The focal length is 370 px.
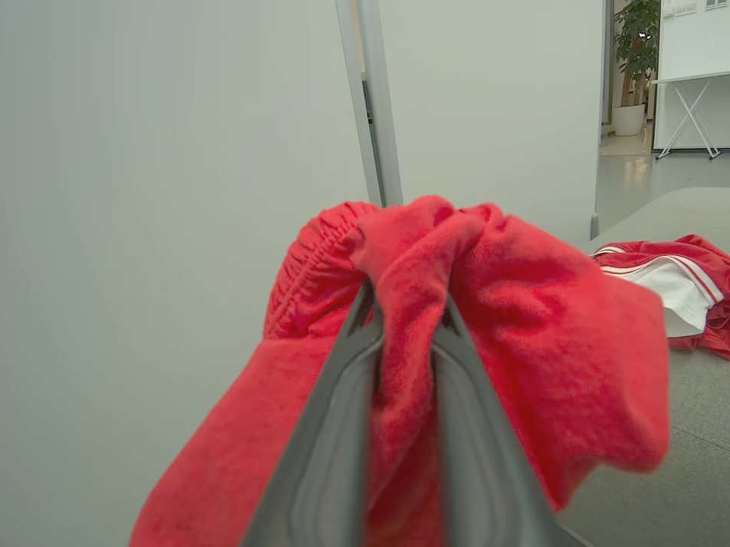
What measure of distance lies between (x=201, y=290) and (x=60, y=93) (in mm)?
295

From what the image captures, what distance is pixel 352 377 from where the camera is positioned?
0.232ft

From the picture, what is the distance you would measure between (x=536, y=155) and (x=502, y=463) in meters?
1.15

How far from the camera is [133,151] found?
0.49 meters

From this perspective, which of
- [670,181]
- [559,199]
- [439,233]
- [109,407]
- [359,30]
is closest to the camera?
[439,233]

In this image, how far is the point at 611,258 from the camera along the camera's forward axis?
504 millimetres

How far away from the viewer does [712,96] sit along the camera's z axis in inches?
110.93

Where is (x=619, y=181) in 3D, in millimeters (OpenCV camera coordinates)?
(2089, -758, 2865)

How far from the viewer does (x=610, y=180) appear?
114.33 inches

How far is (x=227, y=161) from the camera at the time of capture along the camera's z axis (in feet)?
1.84

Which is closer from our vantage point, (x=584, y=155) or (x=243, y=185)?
(x=243, y=185)

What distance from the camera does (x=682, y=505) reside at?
34.9 centimetres

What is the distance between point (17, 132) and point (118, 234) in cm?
15.0

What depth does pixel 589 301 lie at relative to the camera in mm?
87

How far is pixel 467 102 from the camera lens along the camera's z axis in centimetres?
82.5

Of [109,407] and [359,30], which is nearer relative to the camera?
[109,407]

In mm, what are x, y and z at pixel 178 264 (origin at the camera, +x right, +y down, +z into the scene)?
(-266, -14, 549)

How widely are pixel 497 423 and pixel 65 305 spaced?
0.58 m

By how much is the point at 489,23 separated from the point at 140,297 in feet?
2.94

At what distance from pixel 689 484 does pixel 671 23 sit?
13.545ft

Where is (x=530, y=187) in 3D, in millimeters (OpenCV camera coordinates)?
(483, -251, 1045)

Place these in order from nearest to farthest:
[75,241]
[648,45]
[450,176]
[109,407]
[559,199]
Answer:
1. [75,241]
2. [109,407]
3. [450,176]
4. [559,199]
5. [648,45]

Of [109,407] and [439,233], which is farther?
[109,407]
